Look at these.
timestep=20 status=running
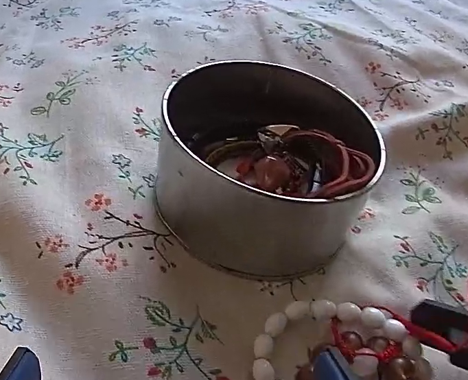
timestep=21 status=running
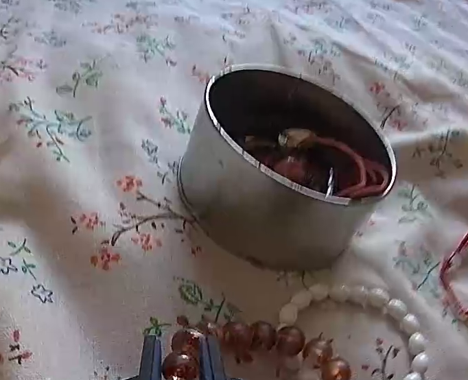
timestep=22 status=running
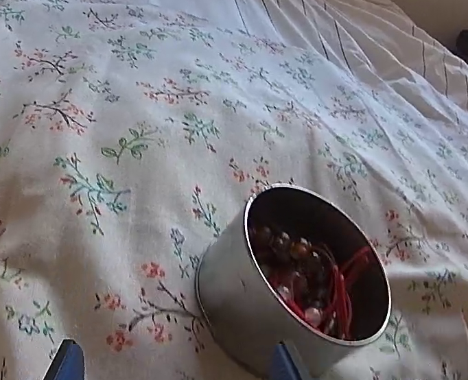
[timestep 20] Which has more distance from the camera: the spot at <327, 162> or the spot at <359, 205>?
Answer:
That's the spot at <327, 162>.
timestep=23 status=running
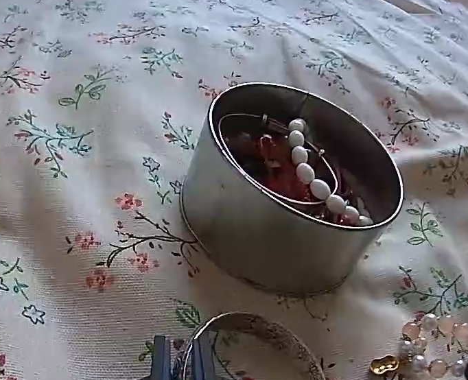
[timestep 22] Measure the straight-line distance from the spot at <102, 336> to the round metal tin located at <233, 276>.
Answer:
2.6 inches or so.
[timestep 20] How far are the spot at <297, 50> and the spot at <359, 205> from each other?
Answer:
The distance is about 6.5 inches.
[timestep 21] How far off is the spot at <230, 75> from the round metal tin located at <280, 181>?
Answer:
Roughly 3.0 inches in a straight line.
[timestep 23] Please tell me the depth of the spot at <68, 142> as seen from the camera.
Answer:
It's about 8.1 inches away.
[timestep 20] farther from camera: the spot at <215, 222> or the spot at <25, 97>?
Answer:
The farther one is the spot at <25, 97>.
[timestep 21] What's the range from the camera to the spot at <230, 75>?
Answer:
Roughly 8.3 inches.
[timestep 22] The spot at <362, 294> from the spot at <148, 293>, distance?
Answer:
Best guess: 4.9 inches.
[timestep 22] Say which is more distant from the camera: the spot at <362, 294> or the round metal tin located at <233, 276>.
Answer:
The spot at <362, 294> lies farther out.
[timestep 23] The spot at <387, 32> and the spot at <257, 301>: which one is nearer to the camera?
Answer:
It looks like the spot at <257, 301> is nearer.
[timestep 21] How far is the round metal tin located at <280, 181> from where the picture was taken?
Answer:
I'd estimate 6.3 inches.
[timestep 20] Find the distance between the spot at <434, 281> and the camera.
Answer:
Depth: 6.9 inches.
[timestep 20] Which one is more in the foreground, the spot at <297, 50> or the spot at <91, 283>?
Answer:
The nearer one is the spot at <91, 283>.
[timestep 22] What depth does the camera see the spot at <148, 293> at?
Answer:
Estimated at 7.6 inches.
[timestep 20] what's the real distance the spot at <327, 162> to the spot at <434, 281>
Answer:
It's about 2.9 inches.
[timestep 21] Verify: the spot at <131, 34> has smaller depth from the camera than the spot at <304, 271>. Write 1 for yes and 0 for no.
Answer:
0
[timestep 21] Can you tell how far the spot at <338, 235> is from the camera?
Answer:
Roughly 7.3 inches from the viewpoint.
